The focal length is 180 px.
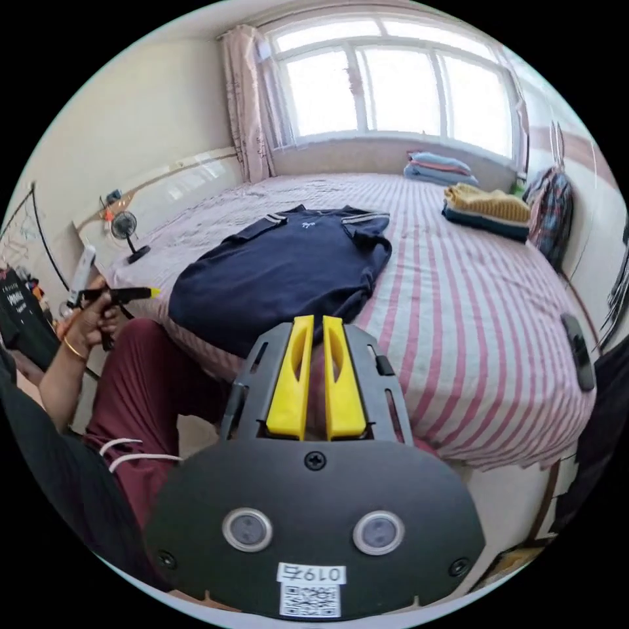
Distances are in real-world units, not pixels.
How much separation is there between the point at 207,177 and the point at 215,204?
790mm

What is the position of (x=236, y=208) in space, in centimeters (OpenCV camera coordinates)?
(-63.3, -87.8, 122.2)

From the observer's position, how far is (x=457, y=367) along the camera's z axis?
9.46 inches

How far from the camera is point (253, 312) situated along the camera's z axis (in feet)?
1.229

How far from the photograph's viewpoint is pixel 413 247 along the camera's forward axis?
502 millimetres

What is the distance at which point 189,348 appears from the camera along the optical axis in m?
0.526

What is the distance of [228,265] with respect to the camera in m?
0.547

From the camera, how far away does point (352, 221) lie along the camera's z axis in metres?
0.648

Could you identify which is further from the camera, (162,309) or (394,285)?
(162,309)

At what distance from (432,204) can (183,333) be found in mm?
1333

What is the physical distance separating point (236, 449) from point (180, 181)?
2748 millimetres

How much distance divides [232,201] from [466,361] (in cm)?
207.6

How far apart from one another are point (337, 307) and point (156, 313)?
0.654 meters

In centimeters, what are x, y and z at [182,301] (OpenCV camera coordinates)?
(-39.3, -5.3, 45.3)

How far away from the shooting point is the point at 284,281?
1.442ft

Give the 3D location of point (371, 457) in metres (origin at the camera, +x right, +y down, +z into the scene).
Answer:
(0.017, 0.042, 0.045)

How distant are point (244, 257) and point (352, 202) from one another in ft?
2.265

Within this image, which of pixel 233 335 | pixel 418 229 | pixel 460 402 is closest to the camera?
pixel 460 402

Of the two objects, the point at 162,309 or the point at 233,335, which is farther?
the point at 162,309

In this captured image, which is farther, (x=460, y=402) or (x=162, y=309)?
(x=162, y=309)

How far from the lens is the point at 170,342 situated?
0.511 meters

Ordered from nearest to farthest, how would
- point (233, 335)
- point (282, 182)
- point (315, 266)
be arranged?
point (233, 335), point (315, 266), point (282, 182)

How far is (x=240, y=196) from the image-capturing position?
159.1 cm
